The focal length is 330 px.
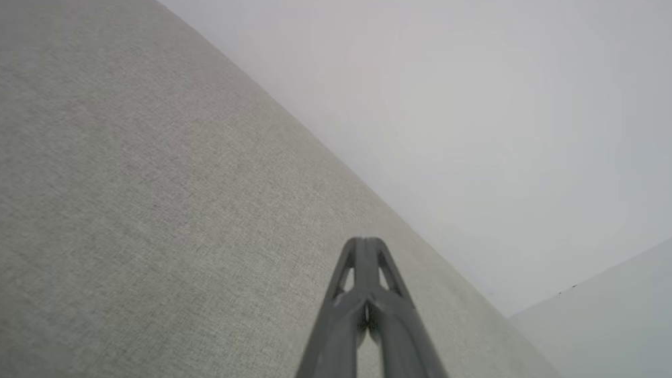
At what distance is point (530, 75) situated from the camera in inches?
21.02

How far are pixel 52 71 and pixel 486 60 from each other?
0.554 meters

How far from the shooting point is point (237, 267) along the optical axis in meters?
0.231

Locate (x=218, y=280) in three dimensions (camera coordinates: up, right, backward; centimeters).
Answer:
(-5.9, -7.5, -21.6)

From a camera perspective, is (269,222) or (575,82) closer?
(269,222)

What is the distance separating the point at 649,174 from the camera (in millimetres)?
589

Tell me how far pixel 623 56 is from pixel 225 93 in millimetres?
604

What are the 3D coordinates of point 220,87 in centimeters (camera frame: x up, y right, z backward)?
(11.2, -12.7, -37.6)

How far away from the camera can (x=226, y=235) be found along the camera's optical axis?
0.243 m

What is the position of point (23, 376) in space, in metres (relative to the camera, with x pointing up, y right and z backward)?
(-0.077, -0.128, -0.135)

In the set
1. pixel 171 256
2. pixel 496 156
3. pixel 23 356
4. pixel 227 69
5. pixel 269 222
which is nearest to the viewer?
pixel 23 356

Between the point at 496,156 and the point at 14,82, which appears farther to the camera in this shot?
the point at 496,156

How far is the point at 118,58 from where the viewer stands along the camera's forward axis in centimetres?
29.5

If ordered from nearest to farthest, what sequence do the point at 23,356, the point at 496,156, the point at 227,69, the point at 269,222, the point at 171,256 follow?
the point at 23,356, the point at 171,256, the point at 269,222, the point at 227,69, the point at 496,156

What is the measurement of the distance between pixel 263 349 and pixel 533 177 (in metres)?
0.626

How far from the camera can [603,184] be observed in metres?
0.616

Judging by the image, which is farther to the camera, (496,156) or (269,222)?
(496,156)

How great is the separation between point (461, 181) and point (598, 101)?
0.906 ft

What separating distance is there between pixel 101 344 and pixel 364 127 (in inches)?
20.86

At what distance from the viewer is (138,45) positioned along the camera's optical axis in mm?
326

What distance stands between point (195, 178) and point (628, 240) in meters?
0.891

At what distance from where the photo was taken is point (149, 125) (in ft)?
0.873

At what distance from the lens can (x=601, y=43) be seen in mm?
480
